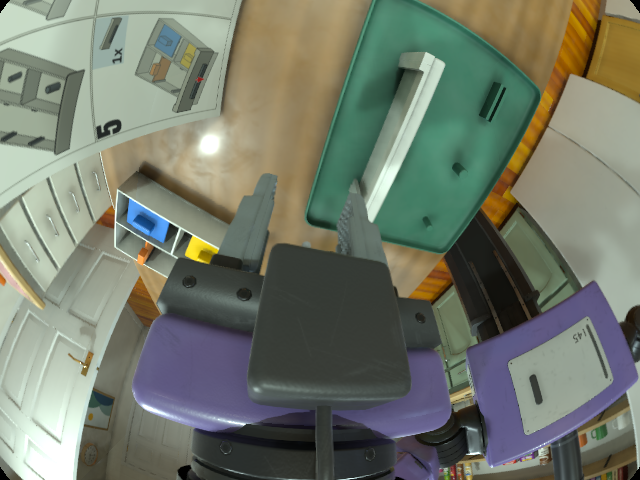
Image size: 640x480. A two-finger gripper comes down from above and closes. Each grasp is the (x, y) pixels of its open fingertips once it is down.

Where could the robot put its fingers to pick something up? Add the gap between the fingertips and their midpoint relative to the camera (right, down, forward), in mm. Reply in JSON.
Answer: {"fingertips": [[479, 126], [498, 73]], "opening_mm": 74, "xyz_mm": [198, -163, 192]}

